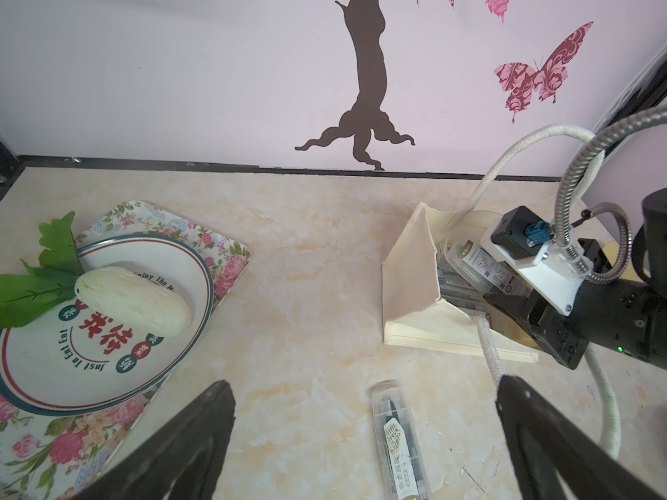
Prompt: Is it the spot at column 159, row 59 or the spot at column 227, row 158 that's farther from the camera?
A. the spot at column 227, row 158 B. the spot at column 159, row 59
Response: A

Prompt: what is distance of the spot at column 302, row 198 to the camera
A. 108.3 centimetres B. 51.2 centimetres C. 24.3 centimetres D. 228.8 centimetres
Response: B

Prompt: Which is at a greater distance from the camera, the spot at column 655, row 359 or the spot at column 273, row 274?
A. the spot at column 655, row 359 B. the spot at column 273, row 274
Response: B

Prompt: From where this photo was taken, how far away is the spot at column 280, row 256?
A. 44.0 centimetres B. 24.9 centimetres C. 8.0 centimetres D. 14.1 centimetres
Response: A

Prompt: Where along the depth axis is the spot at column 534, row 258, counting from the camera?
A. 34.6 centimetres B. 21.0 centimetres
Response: B

